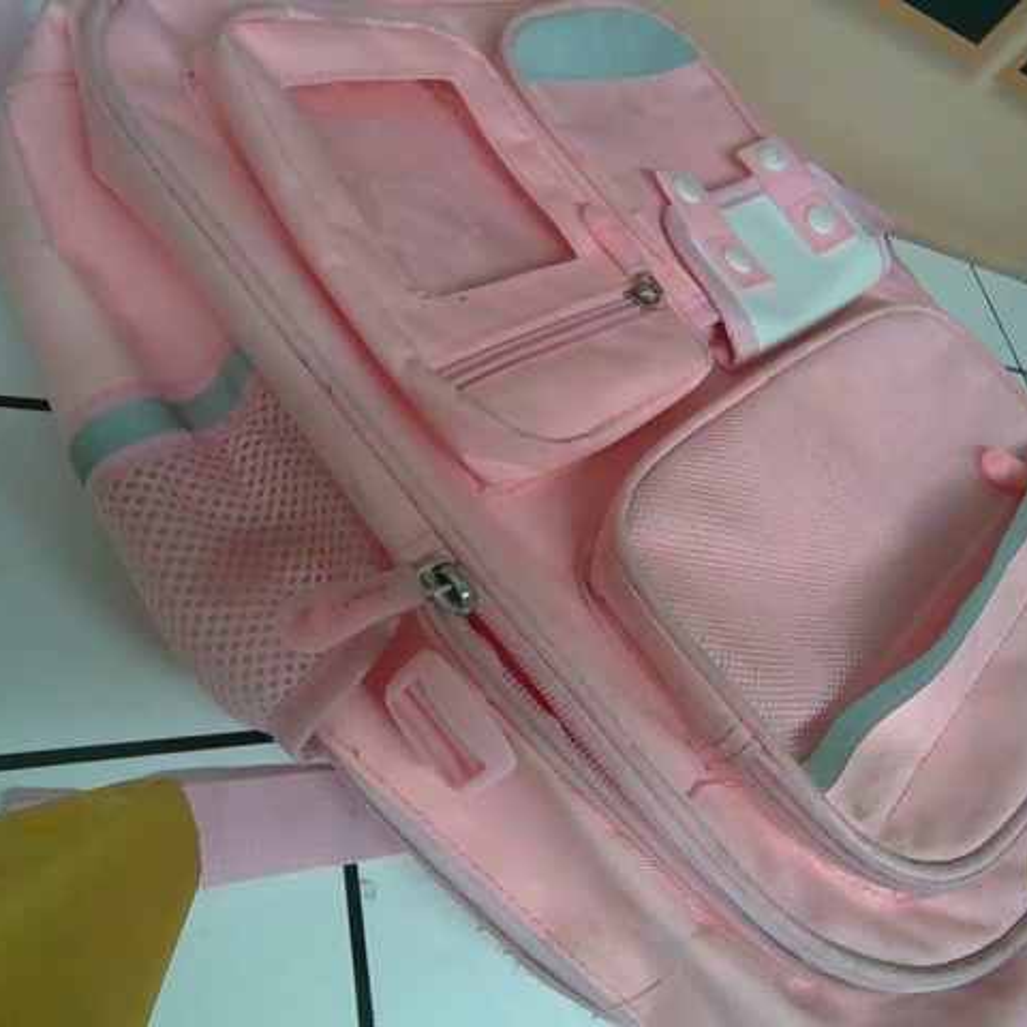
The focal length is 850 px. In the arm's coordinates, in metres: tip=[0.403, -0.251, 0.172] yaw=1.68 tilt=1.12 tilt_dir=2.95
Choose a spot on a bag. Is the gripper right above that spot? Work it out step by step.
Bag: at (627, 450)
Where the gripper would land: (265, 952)
Gap right in the image ≈ 0.054 m
Gap up in the image ≈ 0.125 m
Image right, in the arm's axes = (cos(yaw), sin(yaw)) = (cos(1.68), sin(1.68)) = (-0.109, 0.994)
Image up, in the arm's axes = (-sin(yaw), cos(yaw)) = (-0.994, -0.109)
Move = gap right * image right + gap up * image up = 0.054 * (-0.109, 0.994) + 0.125 * (-0.994, -0.109) = (-0.130, 0.040) m
New position = tip + move = (0.403, -0.251) + (-0.130, 0.040) = (0.273, -0.211) m
Length of the move = sqrt((-0.130)^2 + 0.040^2) = 0.136 m
Lined up (within 0.02 m)? 0.136 >= 0.02, so no
